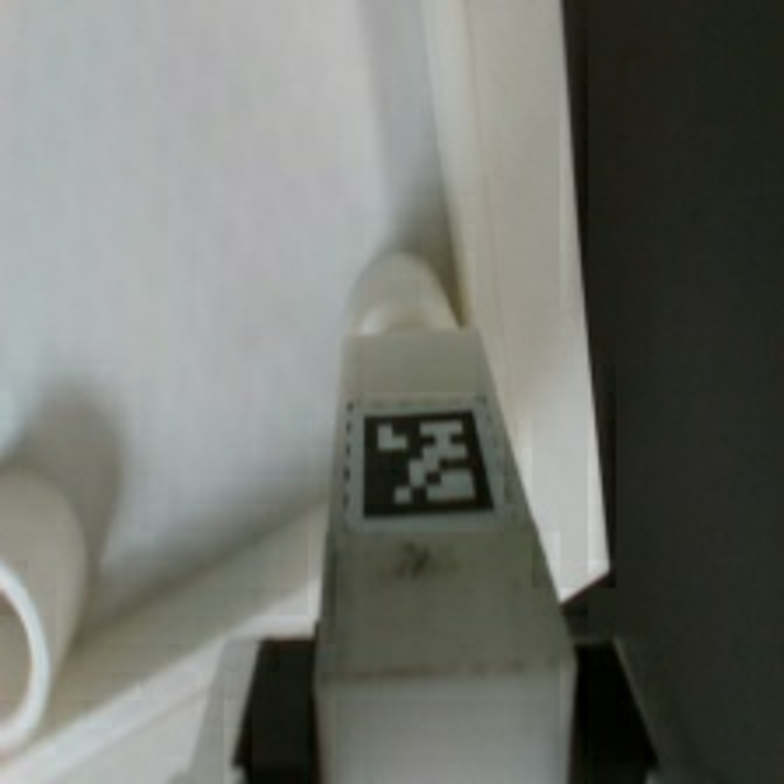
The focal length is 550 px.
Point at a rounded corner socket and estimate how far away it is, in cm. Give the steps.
Pixel: (404, 299)
Edge pixels: (353, 296), (443, 290)
Size in the image = sqrt((443 - 353)^2 + (296 - 290)^2) = 90 px
Real size: about 2.4 cm
Depth = focal length * real size / size in the image = 550 * 2.4 / 90 = 14.7 cm
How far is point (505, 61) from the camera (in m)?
0.125
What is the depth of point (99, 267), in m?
0.150
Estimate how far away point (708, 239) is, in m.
0.169
